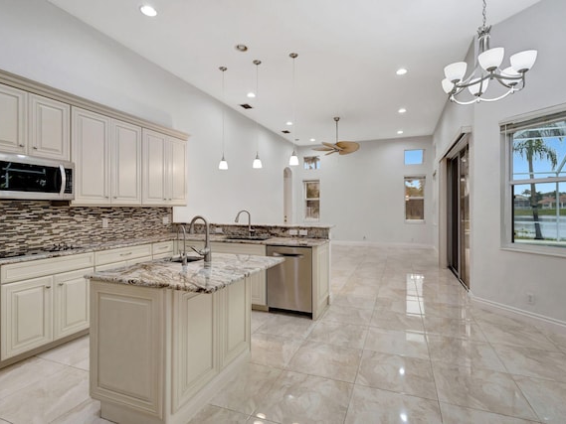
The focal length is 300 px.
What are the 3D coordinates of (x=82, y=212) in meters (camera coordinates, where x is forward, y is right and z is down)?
(3.52, -2.28, 0.00)

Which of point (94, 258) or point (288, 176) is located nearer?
point (94, 258)

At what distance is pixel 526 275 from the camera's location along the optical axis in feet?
10.8

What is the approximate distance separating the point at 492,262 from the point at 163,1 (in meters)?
4.75

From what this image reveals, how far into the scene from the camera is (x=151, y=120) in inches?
173

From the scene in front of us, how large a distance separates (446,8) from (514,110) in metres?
1.37

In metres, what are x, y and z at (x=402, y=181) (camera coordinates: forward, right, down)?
(9.30, 3.69, -0.95)

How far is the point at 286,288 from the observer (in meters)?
3.62

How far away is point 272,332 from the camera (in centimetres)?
318

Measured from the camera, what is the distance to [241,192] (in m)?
6.91

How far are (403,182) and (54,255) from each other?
8.80m

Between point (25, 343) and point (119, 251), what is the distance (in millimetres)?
1107

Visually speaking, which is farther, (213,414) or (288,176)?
(288,176)

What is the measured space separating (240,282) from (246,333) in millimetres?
461

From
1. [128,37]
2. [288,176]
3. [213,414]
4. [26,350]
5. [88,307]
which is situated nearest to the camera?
[213,414]

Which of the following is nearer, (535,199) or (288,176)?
(535,199)

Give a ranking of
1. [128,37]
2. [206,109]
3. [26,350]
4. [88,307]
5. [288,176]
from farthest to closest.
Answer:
[288,176] → [206,109] → [128,37] → [88,307] → [26,350]

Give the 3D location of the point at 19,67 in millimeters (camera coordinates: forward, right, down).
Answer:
(2971, -2507, -1384)

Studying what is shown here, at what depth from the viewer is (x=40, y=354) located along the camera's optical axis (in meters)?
2.72

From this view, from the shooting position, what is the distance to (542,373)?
2286 millimetres

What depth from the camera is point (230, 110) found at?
6.41 meters

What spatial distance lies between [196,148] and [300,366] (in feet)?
13.3

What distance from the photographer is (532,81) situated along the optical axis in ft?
10.5
